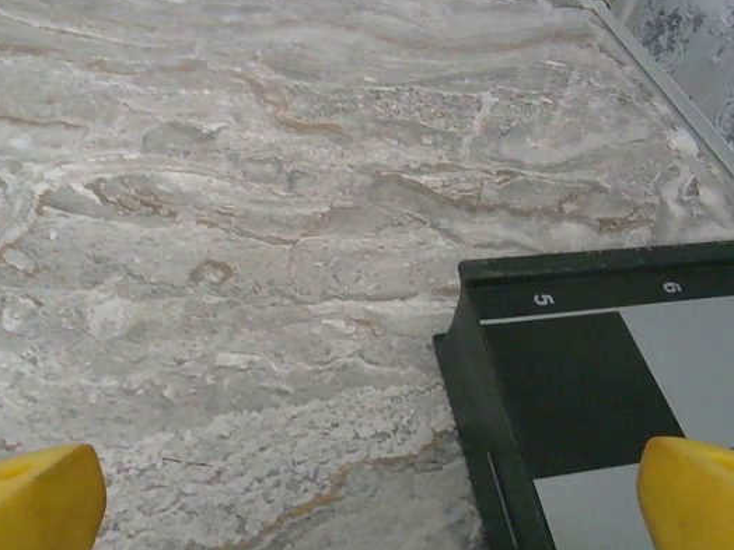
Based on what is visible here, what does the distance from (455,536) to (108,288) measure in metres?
0.14

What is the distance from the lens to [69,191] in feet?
0.70

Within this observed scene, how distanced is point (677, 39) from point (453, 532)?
14.20 inches

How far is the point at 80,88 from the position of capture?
25.0 centimetres

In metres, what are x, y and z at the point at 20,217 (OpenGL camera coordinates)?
(-0.129, 0.021, -0.202)

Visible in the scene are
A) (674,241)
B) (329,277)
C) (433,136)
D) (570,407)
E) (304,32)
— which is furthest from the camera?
(304,32)

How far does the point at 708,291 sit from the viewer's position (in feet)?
0.52

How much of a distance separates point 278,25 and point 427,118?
0.356ft

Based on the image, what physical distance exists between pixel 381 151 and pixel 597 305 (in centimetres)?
12.7

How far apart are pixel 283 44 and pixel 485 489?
9.60 inches

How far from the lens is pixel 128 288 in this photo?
188 mm

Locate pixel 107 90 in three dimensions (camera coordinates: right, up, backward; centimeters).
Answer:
(-12.2, 8.7, -25.2)

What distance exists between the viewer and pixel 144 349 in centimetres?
17.5

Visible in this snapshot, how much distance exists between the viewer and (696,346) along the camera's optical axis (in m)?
0.15

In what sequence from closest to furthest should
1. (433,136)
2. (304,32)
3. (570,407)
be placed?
(570,407) → (433,136) → (304,32)

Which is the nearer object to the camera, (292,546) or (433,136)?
(292,546)

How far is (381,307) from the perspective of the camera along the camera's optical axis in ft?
0.64

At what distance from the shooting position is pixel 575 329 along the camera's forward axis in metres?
0.15

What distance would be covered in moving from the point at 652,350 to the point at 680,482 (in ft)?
0.22

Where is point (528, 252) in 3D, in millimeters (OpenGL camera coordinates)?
(64, 9, -217)

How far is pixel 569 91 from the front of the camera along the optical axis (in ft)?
0.95

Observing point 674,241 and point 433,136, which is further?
point 433,136

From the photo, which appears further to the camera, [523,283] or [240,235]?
[240,235]
